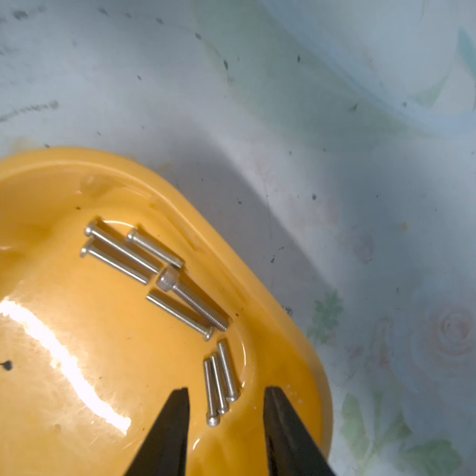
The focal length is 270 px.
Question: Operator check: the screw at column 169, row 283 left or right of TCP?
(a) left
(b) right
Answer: a

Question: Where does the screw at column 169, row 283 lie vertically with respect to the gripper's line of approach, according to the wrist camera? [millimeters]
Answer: 3 mm up

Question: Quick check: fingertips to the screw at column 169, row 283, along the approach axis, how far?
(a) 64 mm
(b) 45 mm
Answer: a

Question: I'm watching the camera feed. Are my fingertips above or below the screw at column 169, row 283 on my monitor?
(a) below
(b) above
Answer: a

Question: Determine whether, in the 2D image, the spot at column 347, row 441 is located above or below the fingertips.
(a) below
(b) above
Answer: a

